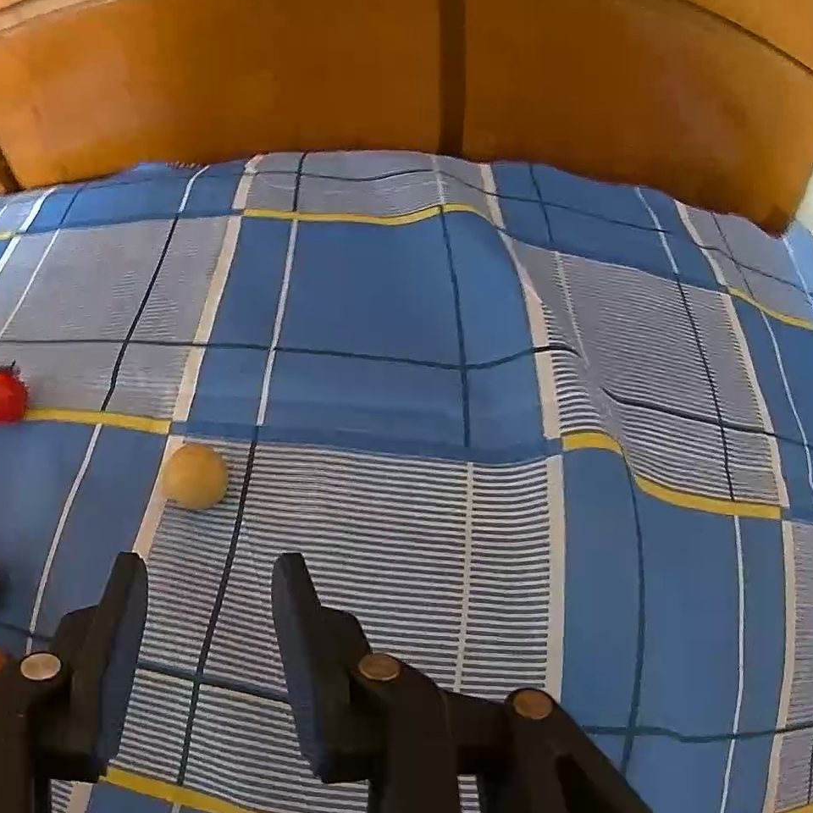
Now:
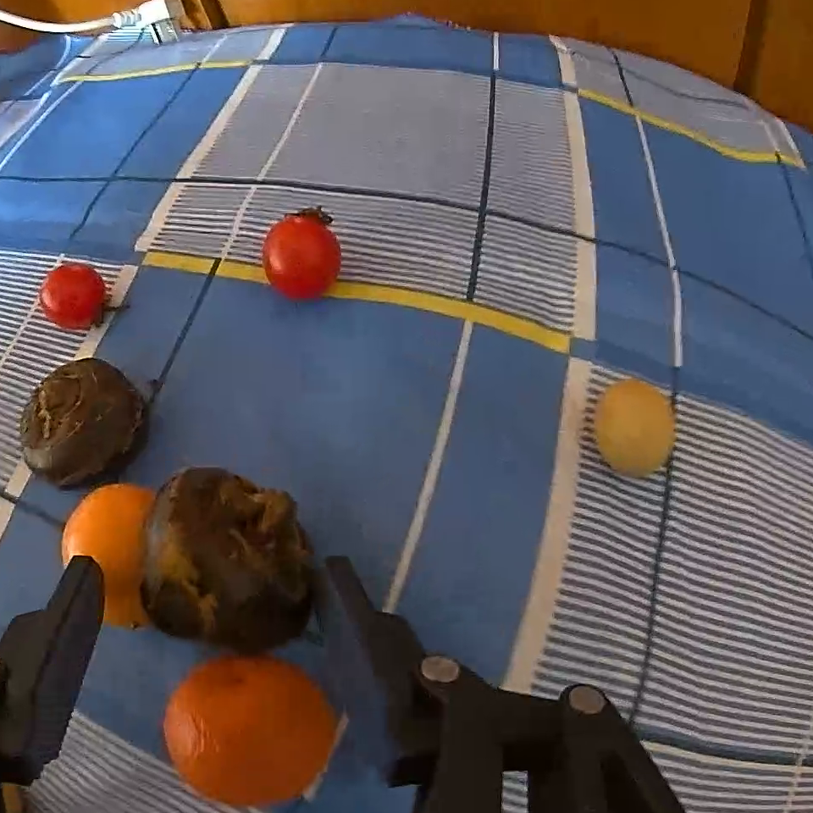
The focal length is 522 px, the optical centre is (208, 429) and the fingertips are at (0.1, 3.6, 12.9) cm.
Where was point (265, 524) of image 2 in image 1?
out of view
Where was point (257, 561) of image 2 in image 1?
out of view
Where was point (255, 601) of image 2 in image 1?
out of view
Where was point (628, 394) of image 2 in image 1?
[183, 456]
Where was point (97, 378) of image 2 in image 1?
out of view
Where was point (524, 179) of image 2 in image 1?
[168, 307]
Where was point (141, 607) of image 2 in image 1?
out of view
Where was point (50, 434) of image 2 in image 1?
out of view
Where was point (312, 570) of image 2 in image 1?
out of view
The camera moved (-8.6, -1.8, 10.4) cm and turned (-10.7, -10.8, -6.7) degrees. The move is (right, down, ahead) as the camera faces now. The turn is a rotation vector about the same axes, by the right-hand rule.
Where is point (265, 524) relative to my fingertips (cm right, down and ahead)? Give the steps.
Same point in image 1: out of view, so can't triangulate
Depth by eye ≈ 11.6 cm
Right of the camera = (x - centre x) · depth / focal length = (265 - 208) · 11.6 / 522 = 1.3 cm
Down from the camera = (y - centre y) · depth / focal length = (524 - 429) · 11.6 / 522 = 2.1 cm
Offset = (right, down, depth) - fingertips = (1.3, 2.1, 11.6) - (0.1, 3.6, 12.9) = (1.2, -1.5, -1.3) cm
Would the fingertips close on that exact spot? maybe
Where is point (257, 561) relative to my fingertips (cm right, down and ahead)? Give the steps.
Same point in image 1: out of view, so can't triangulate
Depth by eye ≈ 11.2 cm
Right of the camera = (x - centre x) · depth / focal length = (257 - 208) · 11.2 / 522 = 1.1 cm
Down from the camera = (y - centre y) · depth / focal length = (561 - 429) · 11.2 / 522 = 2.8 cm
Offset = (right, down, depth) - fingertips = (1.1, 2.8, 11.2) - (0.1, 3.6, 12.9) = (1.0, -0.8, -1.7) cm
Would the fingertips close on that exact spot? maybe
